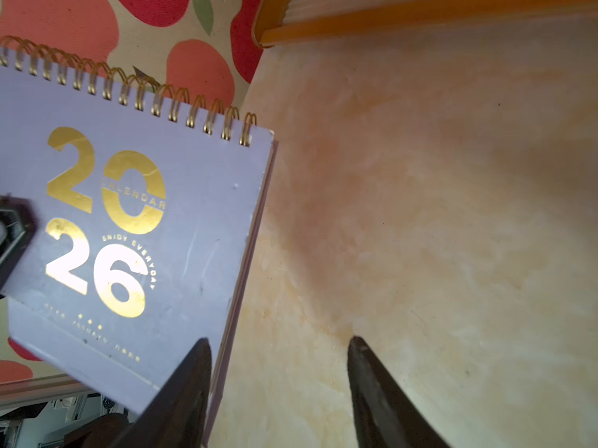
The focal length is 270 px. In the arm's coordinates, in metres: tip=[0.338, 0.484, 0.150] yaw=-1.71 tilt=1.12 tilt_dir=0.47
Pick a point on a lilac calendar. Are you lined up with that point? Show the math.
Lilac calendar: at (141, 227)
Where the gripper would land if it went straight down: (432, 337)
Error right in the image ≈ -0.072 m
Error up in the image ≈ 0.053 m
Image right, in the arm's axes = (cos(yaw), sin(yaw)) = (cos(-1.71), sin(-1.71)) = (-0.139, -0.990)
Image up, in the arm's axes = (-sin(yaw), cos(yaw)) = (0.990, -0.139)
Move = error right × image right + error up × image up = -0.072 × (-0.139, -0.990) + 0.053 × (0.990, -0.139) = (0.062, 0.064) m
Target = tip + move = (0.338, 0.484) + (0.062, 0.064) = (0.400, 0.548) m
Distance to move = √(0.062² + 0.064²) = 0.089 m
Lined up (within 0.02 m)? 0.089 ≥ 0.02, so no
